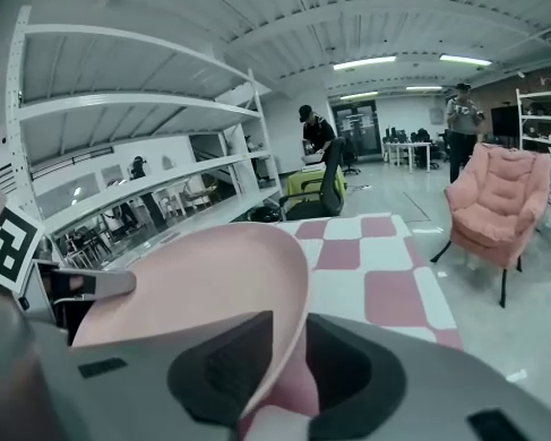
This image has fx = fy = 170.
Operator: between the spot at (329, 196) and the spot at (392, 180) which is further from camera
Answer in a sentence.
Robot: That would be the spot at (392, 180).
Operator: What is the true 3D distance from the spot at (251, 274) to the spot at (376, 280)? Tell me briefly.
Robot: 148 mm
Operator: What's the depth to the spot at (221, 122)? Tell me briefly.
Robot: Roughly 1595 mm.
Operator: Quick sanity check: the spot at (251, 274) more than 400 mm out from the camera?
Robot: No
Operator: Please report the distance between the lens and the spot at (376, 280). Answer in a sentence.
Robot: It's 178 mm away.
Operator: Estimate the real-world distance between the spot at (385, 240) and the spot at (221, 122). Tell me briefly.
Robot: Around 1846 mm.
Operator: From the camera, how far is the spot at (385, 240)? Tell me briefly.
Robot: Roughly 248 mm.
